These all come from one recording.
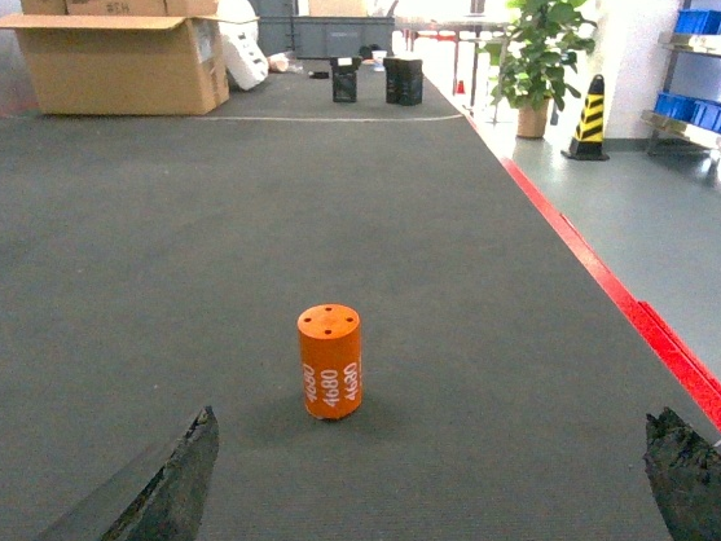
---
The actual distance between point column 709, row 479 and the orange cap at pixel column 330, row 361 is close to 11.8 inches.
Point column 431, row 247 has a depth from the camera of 26.9 inches.
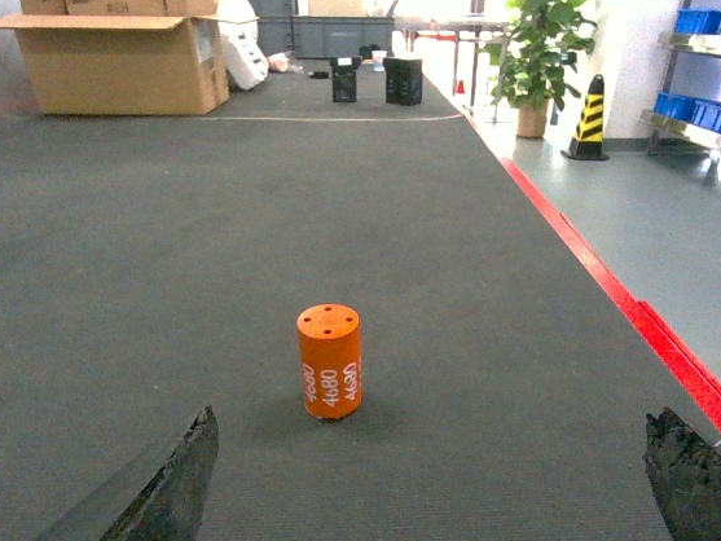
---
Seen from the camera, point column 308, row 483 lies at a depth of 13.3 inches.
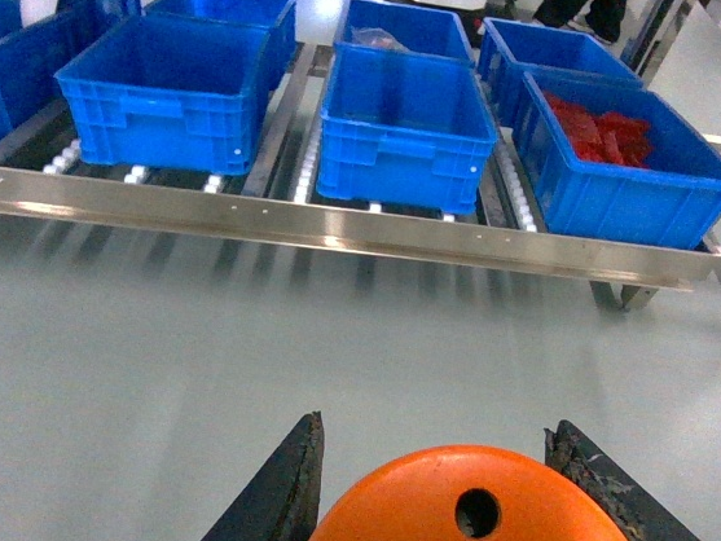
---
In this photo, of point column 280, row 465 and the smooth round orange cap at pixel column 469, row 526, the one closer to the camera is the smooth round orange cap at pixel column 469, row 526.
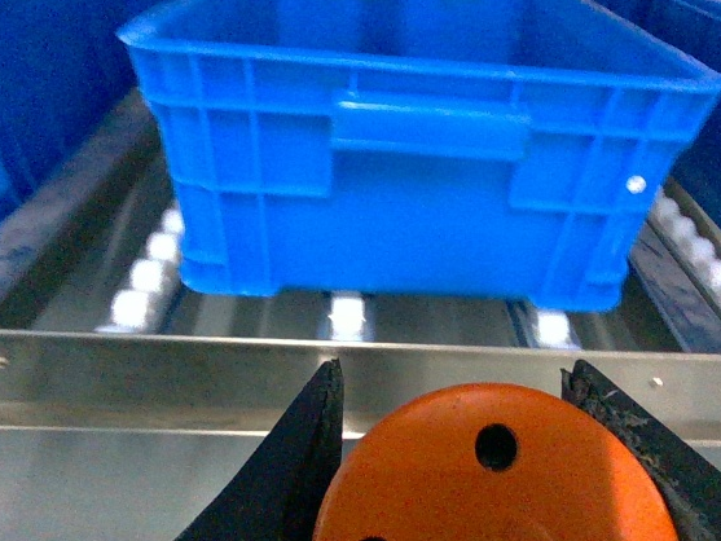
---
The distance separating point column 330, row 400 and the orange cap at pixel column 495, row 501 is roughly 1.3 inches.
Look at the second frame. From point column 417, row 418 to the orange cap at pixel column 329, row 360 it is 3.4 inches.
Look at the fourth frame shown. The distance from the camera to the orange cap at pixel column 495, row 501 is 2.4 inches.
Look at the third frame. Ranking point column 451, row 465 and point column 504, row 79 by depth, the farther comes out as point column 504, row 79.
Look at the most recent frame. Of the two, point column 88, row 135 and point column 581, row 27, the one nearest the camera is point column 581, row 27.
